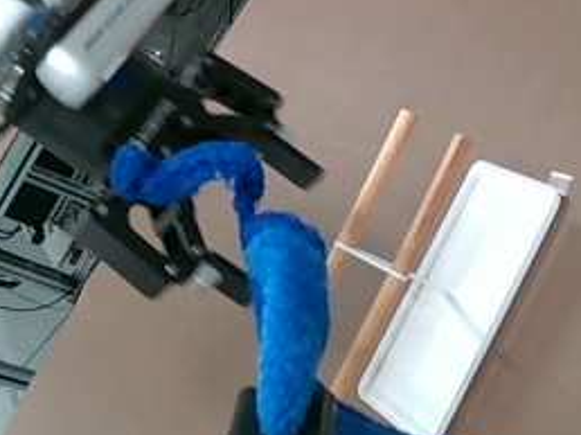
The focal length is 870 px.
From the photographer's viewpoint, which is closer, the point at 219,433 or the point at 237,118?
the point at 237,118

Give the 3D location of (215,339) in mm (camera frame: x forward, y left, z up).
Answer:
(1038, 85, -138)

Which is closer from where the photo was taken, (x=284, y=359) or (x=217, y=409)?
(x=284, y=359)

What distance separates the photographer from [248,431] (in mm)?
148

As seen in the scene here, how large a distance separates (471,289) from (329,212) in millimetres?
241

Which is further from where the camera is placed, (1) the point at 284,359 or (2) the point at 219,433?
(2) the point at 219,433

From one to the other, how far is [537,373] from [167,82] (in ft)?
1.261

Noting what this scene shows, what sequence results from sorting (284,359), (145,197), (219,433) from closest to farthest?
(284,359), (145,197), (219,433)

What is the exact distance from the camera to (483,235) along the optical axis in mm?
772

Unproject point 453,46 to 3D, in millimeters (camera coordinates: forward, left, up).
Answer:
(905, -174, 182)

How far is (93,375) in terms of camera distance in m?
1.225

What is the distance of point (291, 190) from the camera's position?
103.7cm

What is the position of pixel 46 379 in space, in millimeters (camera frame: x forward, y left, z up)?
(1325, 353, -233)

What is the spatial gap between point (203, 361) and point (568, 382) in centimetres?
48.9

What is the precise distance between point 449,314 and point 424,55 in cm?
31.0

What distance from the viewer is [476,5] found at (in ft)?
2.965

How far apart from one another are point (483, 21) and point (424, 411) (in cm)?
40.0

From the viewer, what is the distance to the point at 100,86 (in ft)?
1.477

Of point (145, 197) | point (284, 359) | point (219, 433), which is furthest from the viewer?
point (219, 433)

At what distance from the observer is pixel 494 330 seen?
2.394ft

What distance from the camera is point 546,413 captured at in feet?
2.198

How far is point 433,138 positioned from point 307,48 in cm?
31.2

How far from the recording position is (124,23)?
44.3 cm
